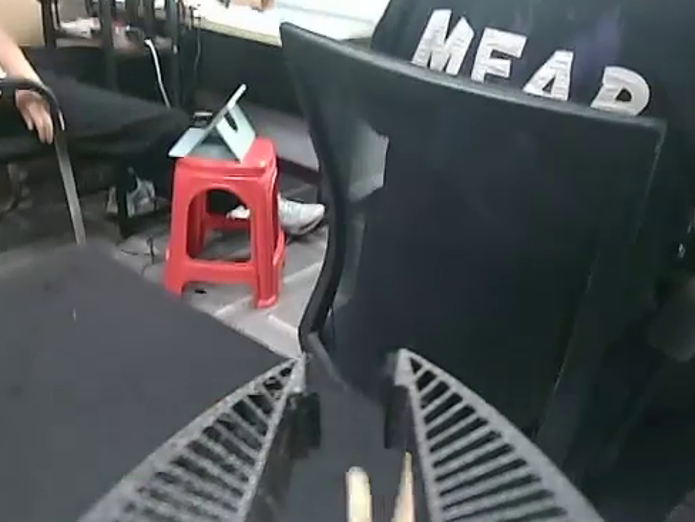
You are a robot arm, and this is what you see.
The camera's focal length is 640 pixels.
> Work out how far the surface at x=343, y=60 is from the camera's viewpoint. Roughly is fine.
26 in
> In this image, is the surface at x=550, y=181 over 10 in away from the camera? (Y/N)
Y
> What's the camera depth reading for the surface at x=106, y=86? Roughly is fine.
64 in
